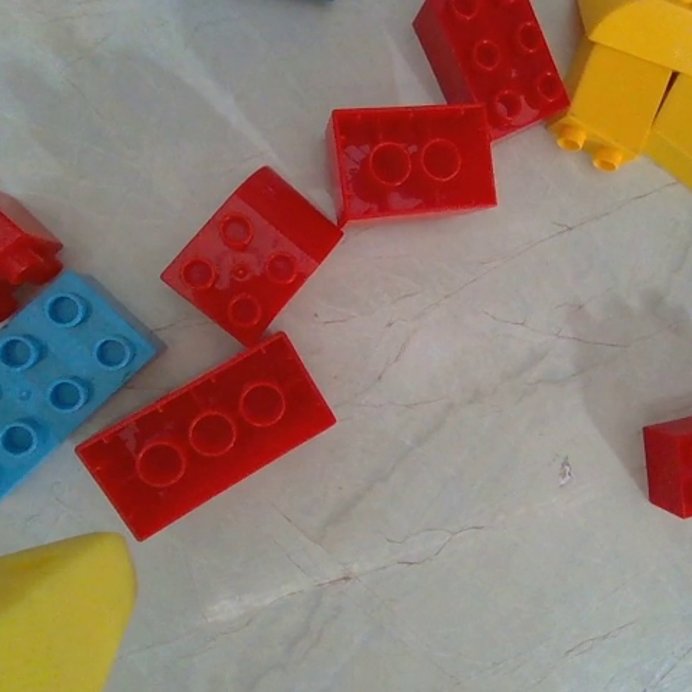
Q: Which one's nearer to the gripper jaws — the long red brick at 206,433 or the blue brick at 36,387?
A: The long red brick.
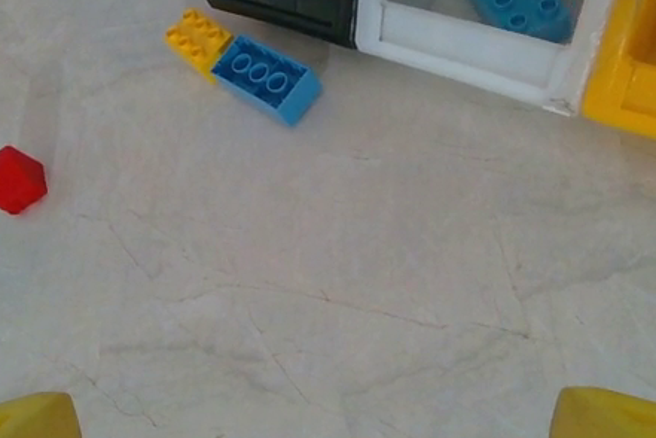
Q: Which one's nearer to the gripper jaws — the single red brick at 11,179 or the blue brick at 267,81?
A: The blue brick.
